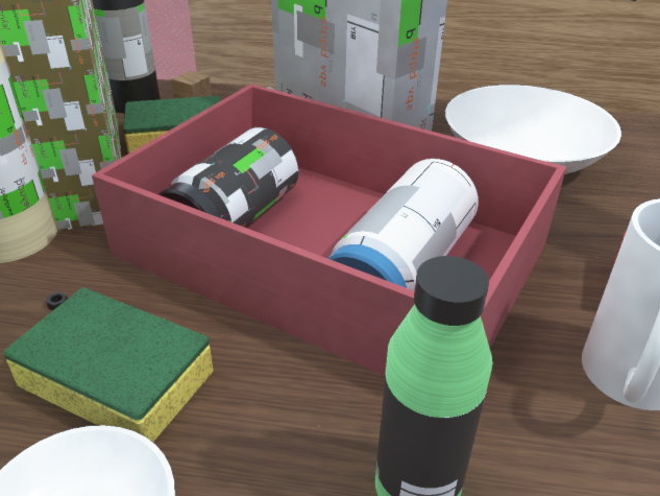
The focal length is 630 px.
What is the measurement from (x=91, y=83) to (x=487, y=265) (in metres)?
0.336

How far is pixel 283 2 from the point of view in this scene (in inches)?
24.20

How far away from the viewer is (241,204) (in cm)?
49.7

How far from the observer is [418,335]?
0.271 meters

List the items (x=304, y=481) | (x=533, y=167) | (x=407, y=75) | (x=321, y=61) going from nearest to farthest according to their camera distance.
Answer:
1. (x=304, y=481)
2. (x=533, y=167)
3. (x=407, y=75)
4. (x=321, y=61)

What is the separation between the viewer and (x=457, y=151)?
0.525m

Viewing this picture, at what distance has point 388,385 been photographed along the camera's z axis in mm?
296

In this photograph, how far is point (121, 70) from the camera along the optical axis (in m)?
0.691

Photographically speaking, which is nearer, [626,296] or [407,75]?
[626,296]

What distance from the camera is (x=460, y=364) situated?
0.269 m

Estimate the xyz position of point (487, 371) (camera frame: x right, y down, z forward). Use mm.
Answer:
(70, 54, 280)

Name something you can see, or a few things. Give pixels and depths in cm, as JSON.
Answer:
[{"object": "sponge", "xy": [112, 362], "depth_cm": 38.1}, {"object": "jar", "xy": [411, 223], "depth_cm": 43.9}, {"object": "cube", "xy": [191, 85], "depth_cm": 71.4}]

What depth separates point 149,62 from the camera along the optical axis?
0.706 metres

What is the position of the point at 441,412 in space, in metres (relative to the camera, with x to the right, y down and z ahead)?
(0.049, 0.073, 0.280)

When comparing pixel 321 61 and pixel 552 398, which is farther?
pixel 321 61

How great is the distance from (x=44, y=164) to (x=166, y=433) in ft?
0.824

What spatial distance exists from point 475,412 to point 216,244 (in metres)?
0.220

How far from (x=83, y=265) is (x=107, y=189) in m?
0.074
